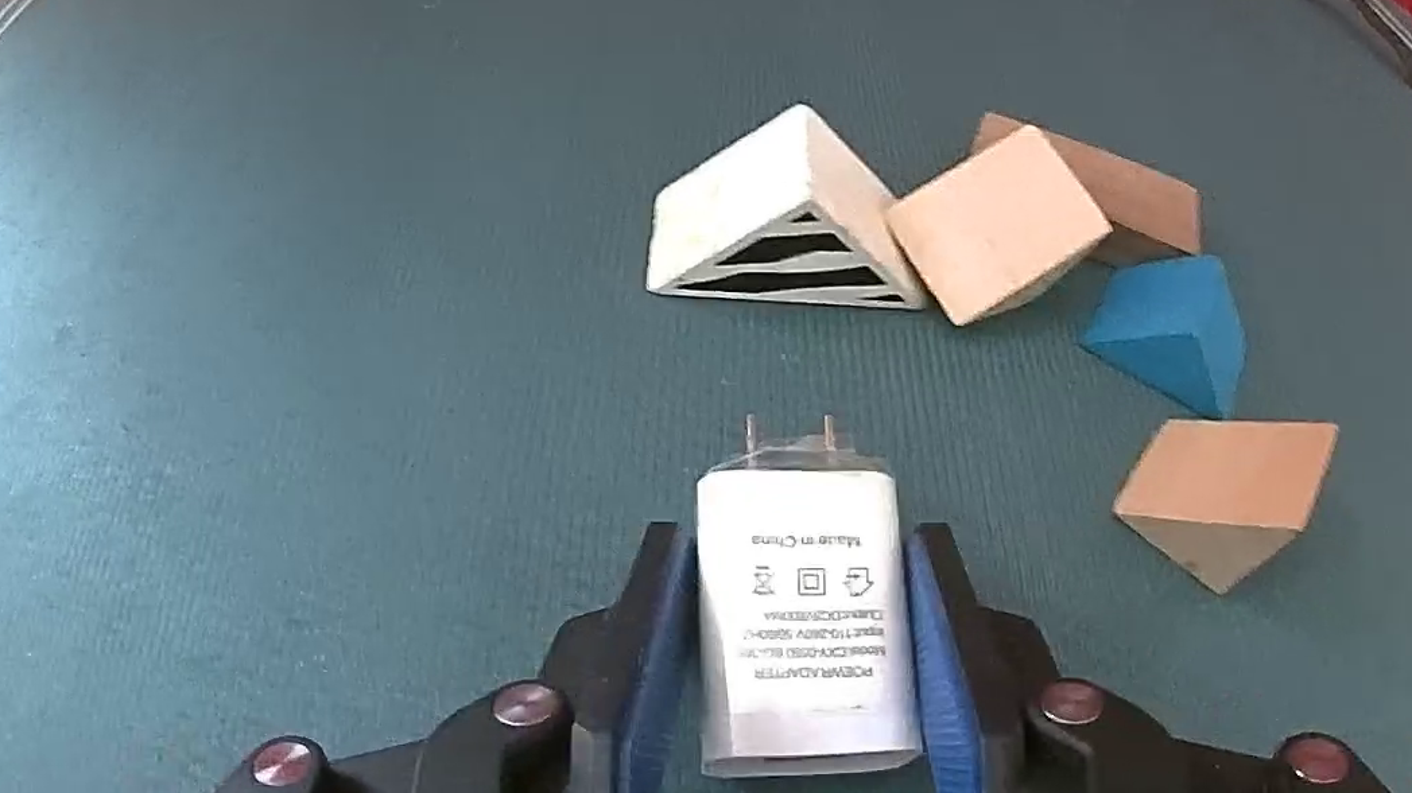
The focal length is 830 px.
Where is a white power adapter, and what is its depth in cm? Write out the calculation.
Pixel: (803, 625)
Edge pixels: (699, 600), (905, 593)
Apparent size = √((905 − 699)² + (600 − 593)²) = 206 px
Physical size ≈ 2.8 cm
Distance from the camera = focal length × physical size ÷ apparent size = 830 × 2.8 ÷ 206 = 11.3 cm
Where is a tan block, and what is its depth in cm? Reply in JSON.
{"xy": [1140, 194], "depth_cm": 18.9}
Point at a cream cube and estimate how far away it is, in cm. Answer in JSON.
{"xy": [999, 228], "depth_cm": 16.8}
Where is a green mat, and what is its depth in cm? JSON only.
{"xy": [264, 329], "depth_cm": 14.6}
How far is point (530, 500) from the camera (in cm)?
13.4
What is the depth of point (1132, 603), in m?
0.137
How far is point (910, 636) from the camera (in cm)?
10.8
